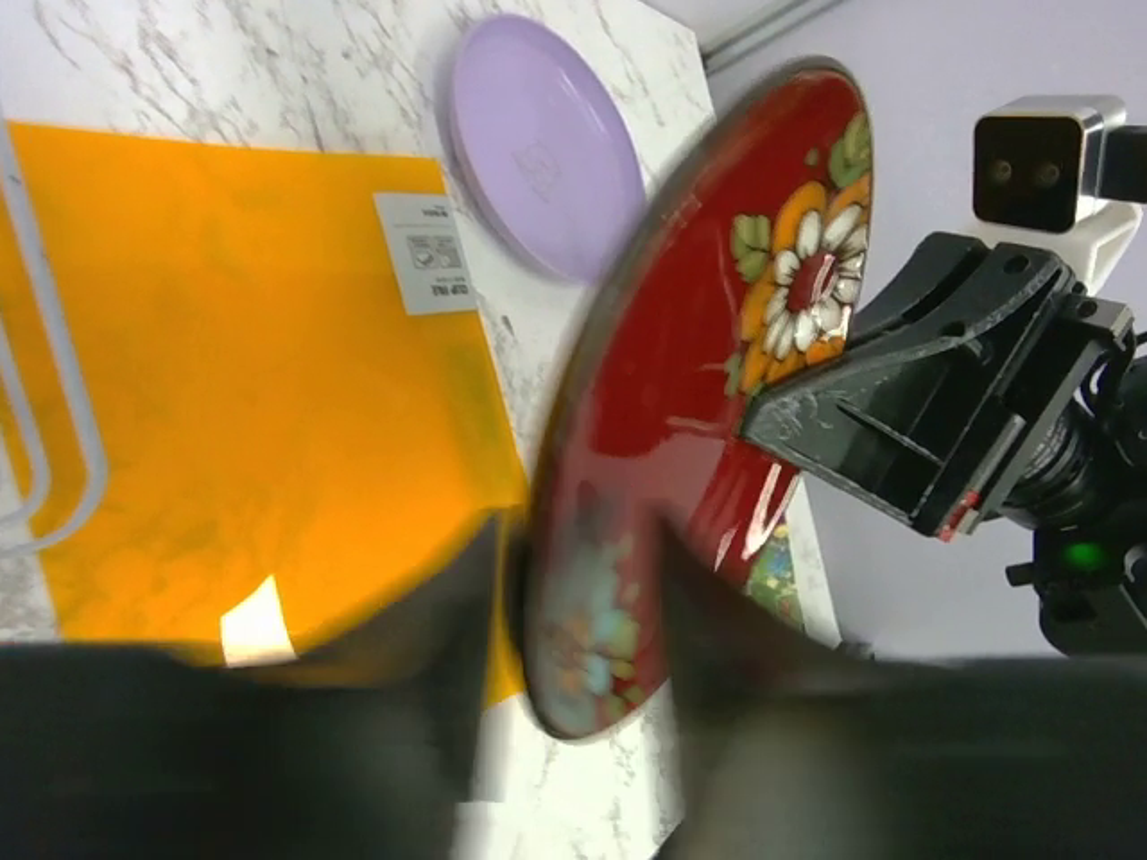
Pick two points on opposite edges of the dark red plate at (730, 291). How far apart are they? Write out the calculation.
Actual size ≈ 14.8 cm
Opposite edges: (572, 737), (806, 61)
Size in pixels = sqrt((806 - 572)^2 + (737 - 61)^2) = 715 px
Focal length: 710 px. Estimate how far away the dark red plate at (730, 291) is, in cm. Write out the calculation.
Depth = focal length * actual size / size in pixels = 710 * 14.8 / 715 = 14.7 cm
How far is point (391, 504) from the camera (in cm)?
37.4
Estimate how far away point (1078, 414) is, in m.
0.26
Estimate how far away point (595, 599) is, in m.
0.15
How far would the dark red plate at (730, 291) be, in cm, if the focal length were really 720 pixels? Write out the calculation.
Depth = focal length * actual size / size in pixels = 720 * 14.8 / 715 = 14.9 cm
